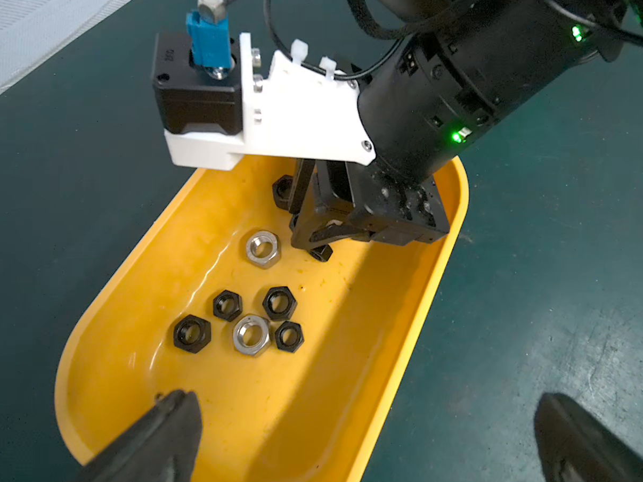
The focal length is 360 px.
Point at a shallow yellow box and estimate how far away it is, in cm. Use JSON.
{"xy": [293, 410], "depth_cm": 23.2}
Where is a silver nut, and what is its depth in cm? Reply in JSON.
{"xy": [261, 244], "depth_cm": 27.6}
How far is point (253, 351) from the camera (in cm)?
23.4
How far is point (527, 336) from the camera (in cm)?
26.0
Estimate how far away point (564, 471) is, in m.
0.085
